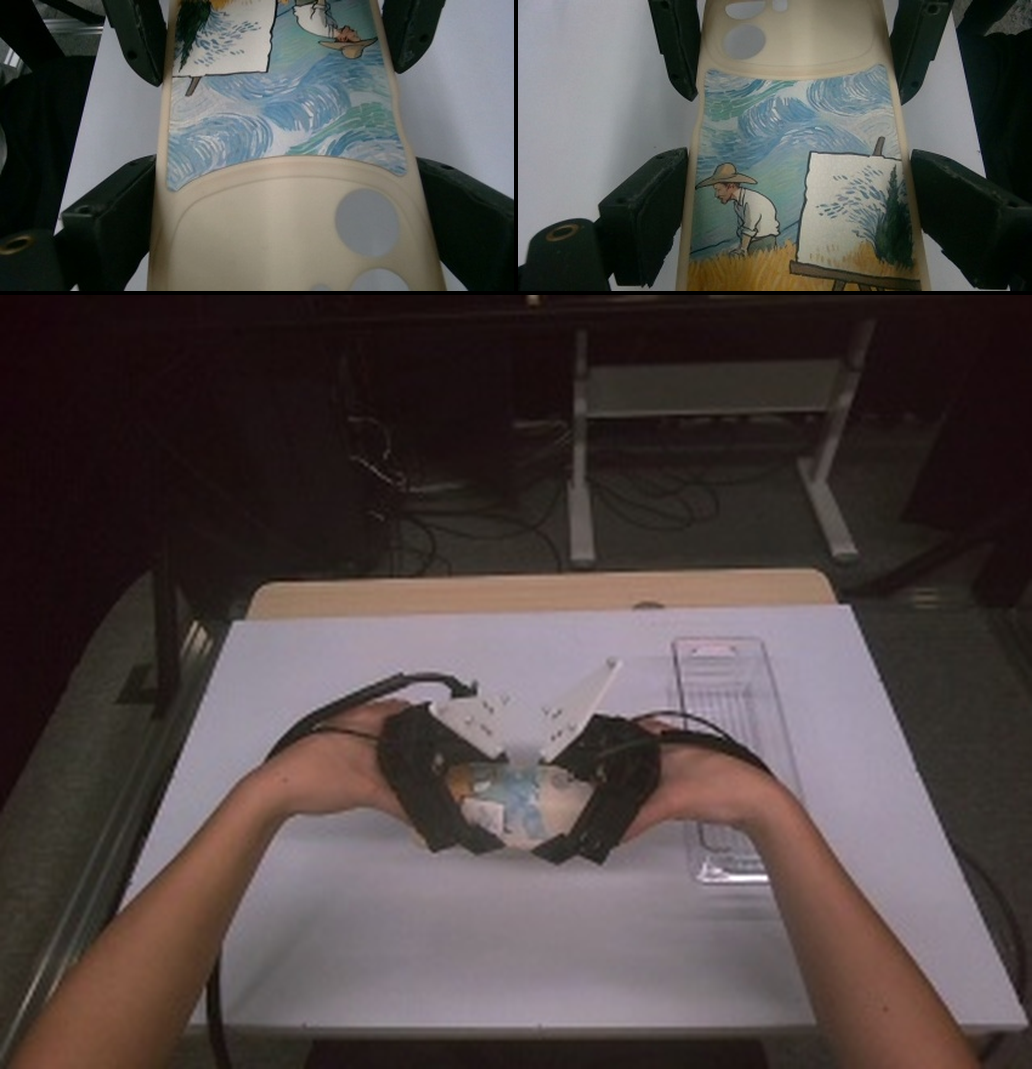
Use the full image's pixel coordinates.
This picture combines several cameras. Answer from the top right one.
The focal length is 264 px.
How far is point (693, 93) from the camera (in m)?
0.113
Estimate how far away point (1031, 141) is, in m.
0.290
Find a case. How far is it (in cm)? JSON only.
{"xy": [803, 182], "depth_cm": 8.0}
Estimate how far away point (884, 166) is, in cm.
8.2
